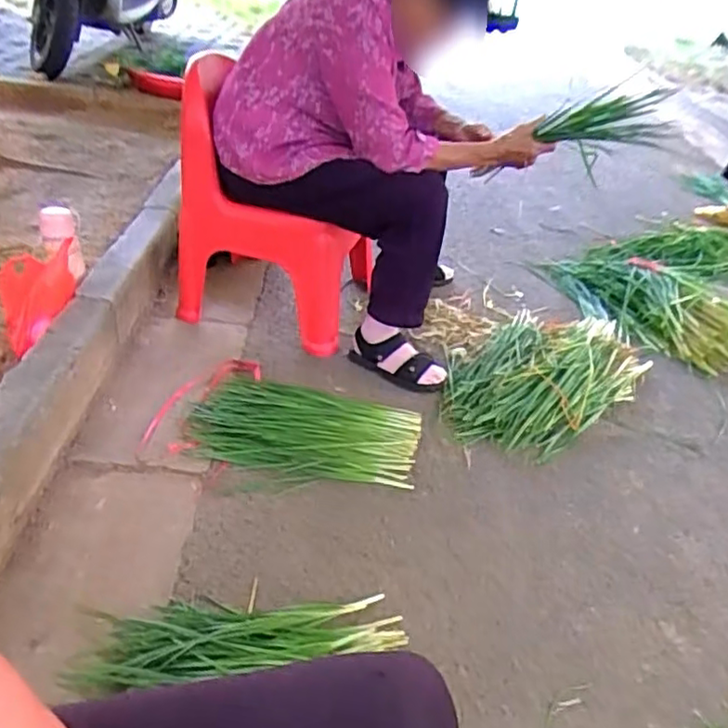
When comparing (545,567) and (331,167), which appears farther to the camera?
(331,167)

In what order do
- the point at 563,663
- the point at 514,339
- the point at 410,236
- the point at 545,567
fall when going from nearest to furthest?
1. the point at 563,663
2. the point at 545,567
3. the point at 410,236
4. the point at 514,339

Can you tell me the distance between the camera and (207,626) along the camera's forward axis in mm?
868

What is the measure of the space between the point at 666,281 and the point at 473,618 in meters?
1.19

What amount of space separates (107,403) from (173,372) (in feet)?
0.54

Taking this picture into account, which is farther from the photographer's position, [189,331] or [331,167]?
[189,331]

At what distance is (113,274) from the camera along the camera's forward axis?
146.4 cm

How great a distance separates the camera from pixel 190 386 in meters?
1.34

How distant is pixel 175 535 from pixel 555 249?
1.57m

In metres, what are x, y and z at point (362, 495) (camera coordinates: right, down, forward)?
(-0.002, 0.231, 1.115)

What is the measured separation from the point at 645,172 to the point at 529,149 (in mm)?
1661

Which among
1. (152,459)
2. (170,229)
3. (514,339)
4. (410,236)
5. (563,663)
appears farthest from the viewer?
(170,229)

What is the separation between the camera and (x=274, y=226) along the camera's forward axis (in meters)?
1.36

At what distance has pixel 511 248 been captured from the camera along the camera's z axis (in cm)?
199.7

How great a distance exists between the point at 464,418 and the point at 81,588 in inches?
29.39

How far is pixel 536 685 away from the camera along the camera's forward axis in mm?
864

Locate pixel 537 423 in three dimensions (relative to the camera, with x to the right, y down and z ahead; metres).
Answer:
(0.344, 0.119, 1.259)

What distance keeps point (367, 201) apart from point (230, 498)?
63.0 cm

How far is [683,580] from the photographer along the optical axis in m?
1.04

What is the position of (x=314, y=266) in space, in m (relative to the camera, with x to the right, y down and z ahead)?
(-0.111, -0.216, 1.411)

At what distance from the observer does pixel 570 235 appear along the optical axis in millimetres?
2123

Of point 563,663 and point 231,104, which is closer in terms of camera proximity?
point 563,663

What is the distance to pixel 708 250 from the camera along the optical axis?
205.9cm
